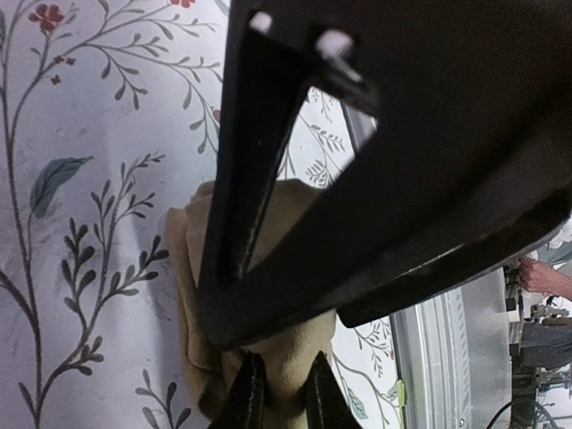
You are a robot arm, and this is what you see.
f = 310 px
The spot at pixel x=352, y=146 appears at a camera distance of 20 centimetres.
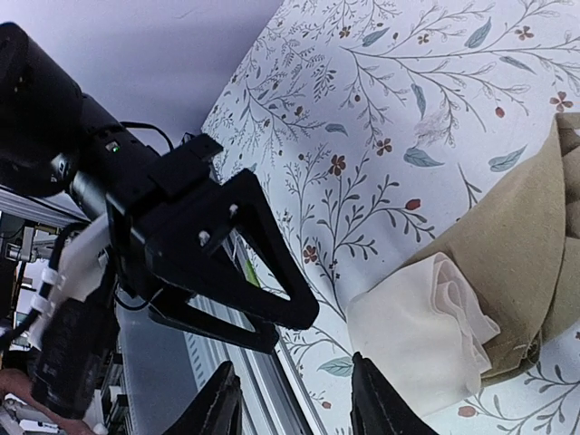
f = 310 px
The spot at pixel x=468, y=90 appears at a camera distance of 18 centimetres.
